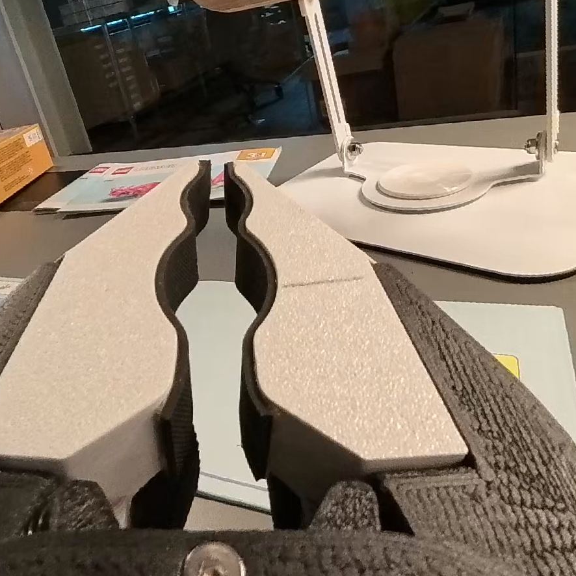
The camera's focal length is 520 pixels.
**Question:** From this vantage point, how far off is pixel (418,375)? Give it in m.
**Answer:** Somewhere near 0.080 meters.

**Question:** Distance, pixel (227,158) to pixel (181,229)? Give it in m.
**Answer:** approx 0.440 meters

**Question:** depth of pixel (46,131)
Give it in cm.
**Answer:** I'd estimate 327.9 centimeters.

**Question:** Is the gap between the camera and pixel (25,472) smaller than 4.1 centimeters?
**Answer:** No

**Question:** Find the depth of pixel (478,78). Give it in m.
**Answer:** 2.553 meters or so.

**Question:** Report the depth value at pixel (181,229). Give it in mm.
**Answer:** Its depth is about 102 millimeters.

